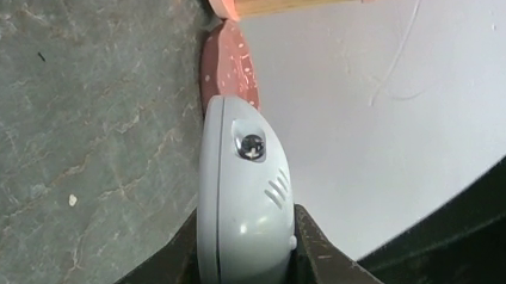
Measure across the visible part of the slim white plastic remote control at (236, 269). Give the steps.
True size ≈ 2.0 cm
Edges: (198, 269), (289, 269)
Size in pixels = 289 − 198 = 91 px
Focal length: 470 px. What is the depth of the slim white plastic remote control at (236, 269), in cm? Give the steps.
Depth = focal length × true size ÷ size in pixels = 470 × 2.0 ÷ 91 = 10.3 cm
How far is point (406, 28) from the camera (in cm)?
68.2
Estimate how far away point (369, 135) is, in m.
0.741
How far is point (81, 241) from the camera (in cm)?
26.9
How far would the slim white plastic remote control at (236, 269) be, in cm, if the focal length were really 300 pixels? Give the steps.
Depth = focal length × true size ÷ size in pixels = 300 × 2.0 ÷ 91 = 6.6 cm
